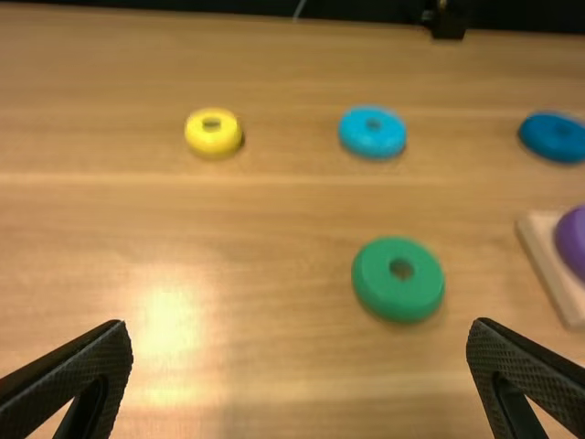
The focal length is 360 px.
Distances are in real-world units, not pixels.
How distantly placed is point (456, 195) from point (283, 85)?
0.22 meters

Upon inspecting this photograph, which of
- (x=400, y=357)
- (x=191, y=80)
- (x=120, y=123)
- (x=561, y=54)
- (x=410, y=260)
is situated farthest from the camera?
(x=561, y=54)

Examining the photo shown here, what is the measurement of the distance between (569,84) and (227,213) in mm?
475

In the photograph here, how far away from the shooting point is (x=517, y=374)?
0.06 meters

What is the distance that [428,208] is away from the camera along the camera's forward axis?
0.932 feet

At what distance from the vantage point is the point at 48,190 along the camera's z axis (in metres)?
0.27

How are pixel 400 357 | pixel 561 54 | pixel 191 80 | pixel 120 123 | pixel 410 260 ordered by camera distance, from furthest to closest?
pixel 561 54 > pixel 191 80 > pixel 120 123 > pixel 410 260 > pixel 400 357

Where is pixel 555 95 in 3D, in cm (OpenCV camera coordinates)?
(31.5, -14.8, 42.9)

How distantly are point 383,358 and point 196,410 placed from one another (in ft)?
0.34

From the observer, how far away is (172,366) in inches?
7.42

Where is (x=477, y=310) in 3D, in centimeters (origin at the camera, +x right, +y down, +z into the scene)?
(11.5, 5.9, 22.5)

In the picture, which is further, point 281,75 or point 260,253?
point 281,75

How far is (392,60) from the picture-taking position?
46.0 centimetres

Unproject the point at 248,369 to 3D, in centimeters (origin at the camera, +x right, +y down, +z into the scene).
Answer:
(-2.5, 8.1, 19.1)

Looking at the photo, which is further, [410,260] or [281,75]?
[281,75]

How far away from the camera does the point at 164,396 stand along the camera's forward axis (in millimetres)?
178

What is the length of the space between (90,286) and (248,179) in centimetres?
13.5

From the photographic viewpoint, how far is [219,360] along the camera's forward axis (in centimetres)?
19.3

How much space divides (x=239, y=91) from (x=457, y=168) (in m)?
0.23

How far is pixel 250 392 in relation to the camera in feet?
0.60

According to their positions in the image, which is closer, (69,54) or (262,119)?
(262,119)

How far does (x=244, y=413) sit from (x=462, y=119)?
1.143ft

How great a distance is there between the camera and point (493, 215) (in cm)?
28.4
